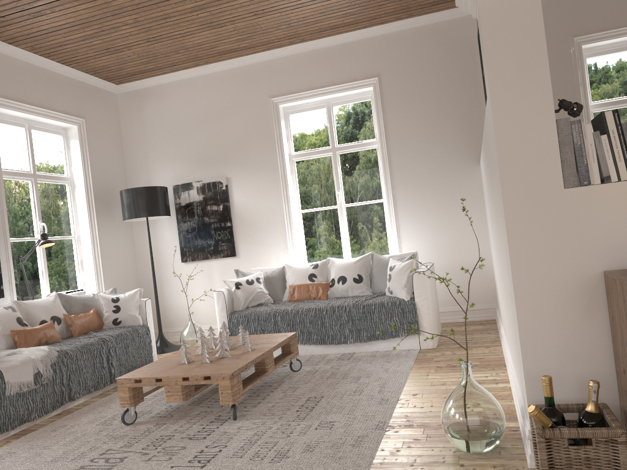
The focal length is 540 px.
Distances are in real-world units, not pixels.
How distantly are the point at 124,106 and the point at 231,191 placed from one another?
1.74 meters

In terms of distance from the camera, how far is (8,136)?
5.18 meters

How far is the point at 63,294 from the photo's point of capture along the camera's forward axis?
4.73 meters

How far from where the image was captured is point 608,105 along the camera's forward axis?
205 inches

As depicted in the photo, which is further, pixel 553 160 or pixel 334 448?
pixel 334 448

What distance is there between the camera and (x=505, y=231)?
2235 millimetres

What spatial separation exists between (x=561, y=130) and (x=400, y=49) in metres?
3.77

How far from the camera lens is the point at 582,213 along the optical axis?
209 cm

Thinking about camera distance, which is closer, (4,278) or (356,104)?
(4,278)

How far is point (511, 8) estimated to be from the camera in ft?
7.04

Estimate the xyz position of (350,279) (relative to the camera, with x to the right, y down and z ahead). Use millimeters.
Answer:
(339, 412, 4975)

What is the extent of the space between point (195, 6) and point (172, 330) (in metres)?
3.61

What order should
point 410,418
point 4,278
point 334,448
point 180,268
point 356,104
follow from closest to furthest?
point 334,448
point 410,418
point 4,278
point 356,104
point 180,268

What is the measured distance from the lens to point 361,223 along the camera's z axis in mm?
5944

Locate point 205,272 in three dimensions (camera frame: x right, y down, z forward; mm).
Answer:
(-1248, 428, 6269)

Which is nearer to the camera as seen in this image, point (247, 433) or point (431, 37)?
point (247, 433)

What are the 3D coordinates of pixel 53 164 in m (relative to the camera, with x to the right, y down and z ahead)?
(-2.72, -0.73, 5.69)

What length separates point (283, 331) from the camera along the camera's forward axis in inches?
187

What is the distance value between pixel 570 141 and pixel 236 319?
136 inches

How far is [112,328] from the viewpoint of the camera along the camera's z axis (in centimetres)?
469

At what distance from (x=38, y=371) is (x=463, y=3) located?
3.37m

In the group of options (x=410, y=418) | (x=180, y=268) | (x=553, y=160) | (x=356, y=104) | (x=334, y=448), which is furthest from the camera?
(x=180, y=268)

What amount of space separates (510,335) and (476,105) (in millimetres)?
3101
